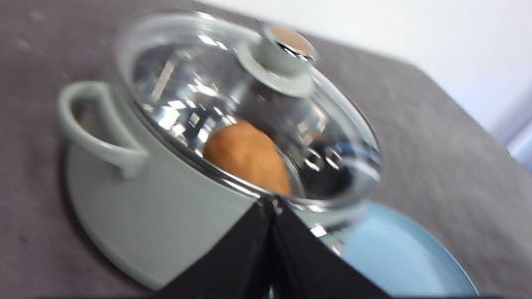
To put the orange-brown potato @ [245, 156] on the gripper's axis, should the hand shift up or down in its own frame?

down

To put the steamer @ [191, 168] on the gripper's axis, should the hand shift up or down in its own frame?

down

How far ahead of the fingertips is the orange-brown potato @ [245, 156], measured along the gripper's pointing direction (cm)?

22.0 cm

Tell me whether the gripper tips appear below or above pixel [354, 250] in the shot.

above

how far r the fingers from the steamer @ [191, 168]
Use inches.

5.8 in

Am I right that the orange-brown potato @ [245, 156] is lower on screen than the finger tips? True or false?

false

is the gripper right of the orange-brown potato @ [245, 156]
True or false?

true

